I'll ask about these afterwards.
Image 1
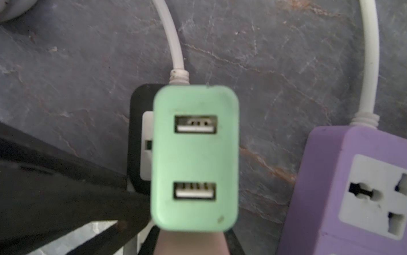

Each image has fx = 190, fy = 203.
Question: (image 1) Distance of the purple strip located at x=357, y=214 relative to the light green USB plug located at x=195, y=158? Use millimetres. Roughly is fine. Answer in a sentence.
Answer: In the real scene, the light green USB plug located at x=195, y=158 and the purple strip located at x=357, y=214 are separated by 101 mm, point to point.

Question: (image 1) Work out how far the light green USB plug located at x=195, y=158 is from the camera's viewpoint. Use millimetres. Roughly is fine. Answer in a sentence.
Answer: The scene depth at the light green USB plug located at x=195, y=158 is 56 mm.

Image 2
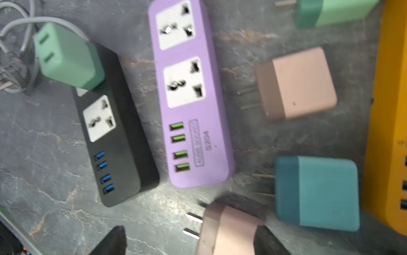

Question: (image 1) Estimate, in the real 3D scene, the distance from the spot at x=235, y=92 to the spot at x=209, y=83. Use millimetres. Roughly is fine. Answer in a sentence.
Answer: Taking depth into account, the spot at x=235, y=92 and the spot at x=209, y=83 are 19 mm apart.

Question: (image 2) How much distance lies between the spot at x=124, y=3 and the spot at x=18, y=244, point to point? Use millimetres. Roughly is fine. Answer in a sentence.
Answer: The real-world distance between the spot at x=124, y=3 and the spot at x=18, y=244 is approximately 336 mm.

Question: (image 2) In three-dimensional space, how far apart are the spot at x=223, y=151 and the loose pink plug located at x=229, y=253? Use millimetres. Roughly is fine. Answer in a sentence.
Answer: Measured in 3D, the distance from the spot at x=223, y=151 to the loose pink plug located at x=229, y=253 is 68 mm.

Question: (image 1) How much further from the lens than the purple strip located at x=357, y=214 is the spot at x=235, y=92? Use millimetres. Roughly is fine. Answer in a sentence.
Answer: The spot at x=235, y=92 is more remote from the camera than the purple strip located at x=357, y=214 by 30 mm.

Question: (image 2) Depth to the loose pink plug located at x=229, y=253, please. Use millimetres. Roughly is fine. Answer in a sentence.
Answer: The range from the camera to the loose pink plug located at x=229, y=253 is 141 mm.

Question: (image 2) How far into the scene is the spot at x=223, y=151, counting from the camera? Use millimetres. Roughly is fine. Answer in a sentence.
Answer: The photo places the spot at x=223, y=151 at a depth of 144 mm.

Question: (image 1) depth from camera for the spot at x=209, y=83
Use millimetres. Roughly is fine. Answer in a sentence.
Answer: The camera sees the spot at x=209, y=83 at a depth of 135 mm.

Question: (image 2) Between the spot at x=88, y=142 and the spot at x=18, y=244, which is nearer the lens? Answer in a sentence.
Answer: Of the spot at x=18, y=244 and the spot at x=88, y=142, nearest the camera position is the spot at x=88, y=142.

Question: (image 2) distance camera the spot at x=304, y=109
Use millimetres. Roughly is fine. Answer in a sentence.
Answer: Seen from the camera, the spot at x=304, y=109 lies at a depth of 135 mm.

